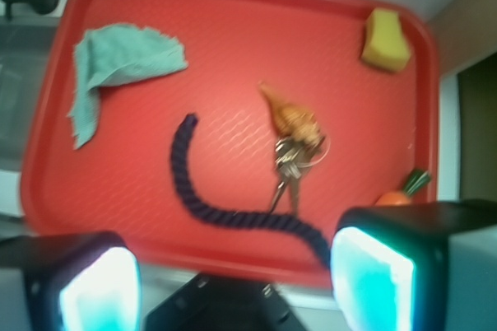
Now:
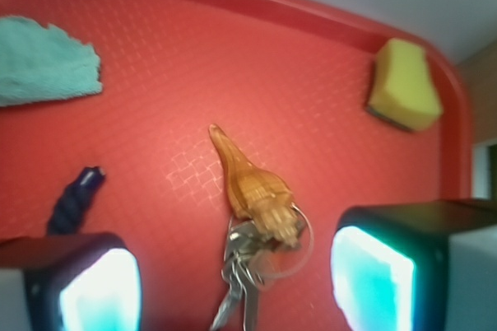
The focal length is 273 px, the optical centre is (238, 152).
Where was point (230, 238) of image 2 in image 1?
[278, 148]
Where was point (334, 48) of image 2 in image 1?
[335, 20]
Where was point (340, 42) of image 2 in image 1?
[339, 15]
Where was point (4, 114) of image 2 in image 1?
[127, 88]
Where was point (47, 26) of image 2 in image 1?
[143, 28]
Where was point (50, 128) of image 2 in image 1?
[159, 94]
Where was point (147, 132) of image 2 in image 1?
[219, 90]
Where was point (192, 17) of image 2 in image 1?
[236, 10]
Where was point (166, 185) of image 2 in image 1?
[235, 121]
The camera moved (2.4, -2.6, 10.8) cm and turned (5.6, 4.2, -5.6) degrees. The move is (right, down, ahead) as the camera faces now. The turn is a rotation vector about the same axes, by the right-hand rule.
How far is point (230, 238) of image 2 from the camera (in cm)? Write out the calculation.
Match in image 1: (278, 148)
Lens distortion: small
Corrected for the turn = (278, 148) rotated by (-5.6, -4.2, 5.6) degrees = (257, 178)
Parallax in y = 178 - 238 = -60 px
Pixels from centre = 178 - 152 = 26 px
Depth = (focal length * move down - pixels from centre * move ahead) / parallax = (273 * (-2.6) - 26 * 10.8) / (-60) = (-709.8 - 280.8) / (-60) = -990.6 / (-60) = 16.5 cm
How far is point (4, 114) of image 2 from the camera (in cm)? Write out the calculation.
Match in image 1: (127, 88)
Lens distortion: too large to triangulate
Depth by eye ≈ 16.4 cm
